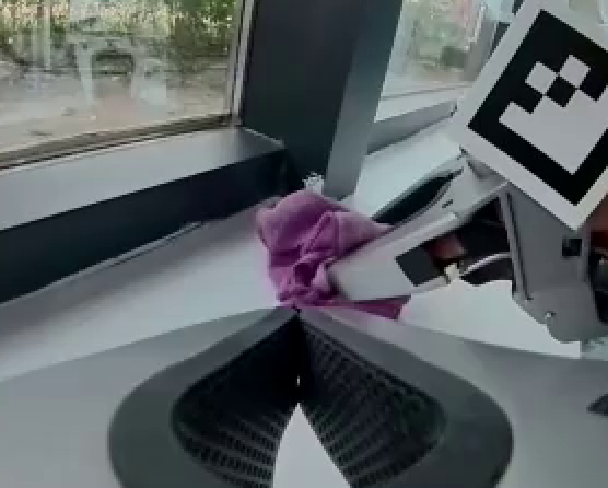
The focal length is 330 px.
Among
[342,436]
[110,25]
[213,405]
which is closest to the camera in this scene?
[213,405]

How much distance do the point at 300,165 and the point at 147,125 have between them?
14.0cm

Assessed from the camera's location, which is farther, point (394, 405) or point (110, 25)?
point (110, 25)

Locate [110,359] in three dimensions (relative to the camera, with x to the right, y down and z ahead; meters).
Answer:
(-0.046, 0.031, 0.076)

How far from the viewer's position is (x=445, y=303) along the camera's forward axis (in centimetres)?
25.3

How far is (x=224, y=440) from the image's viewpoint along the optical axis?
3.08 inches

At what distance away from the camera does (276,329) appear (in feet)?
0.331

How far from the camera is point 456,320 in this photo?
0.788 feet

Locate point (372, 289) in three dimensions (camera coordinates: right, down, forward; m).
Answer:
(0.039, 0.027, 0.191)

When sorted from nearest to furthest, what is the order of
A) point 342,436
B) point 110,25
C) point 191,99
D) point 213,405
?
point 213,405 < point 342,436 < point 110,25 < point 191,99

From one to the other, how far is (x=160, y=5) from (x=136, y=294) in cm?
21.9

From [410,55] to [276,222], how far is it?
0.593 m

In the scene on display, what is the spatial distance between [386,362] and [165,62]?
27.3 centimetres

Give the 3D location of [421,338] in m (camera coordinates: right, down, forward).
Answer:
(0.032, 0.027, 0.092)

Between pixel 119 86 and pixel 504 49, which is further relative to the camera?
pixel 119 86

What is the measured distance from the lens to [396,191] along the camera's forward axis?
1.227ft

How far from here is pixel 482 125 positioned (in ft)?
0.402

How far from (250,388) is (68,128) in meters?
0.236

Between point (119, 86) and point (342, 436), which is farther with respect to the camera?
point (119, 86)

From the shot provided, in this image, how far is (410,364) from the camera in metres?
0.078

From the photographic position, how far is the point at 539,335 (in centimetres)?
24.1

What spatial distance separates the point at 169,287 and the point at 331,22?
22.1 cm

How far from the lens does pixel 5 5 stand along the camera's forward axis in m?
0.125
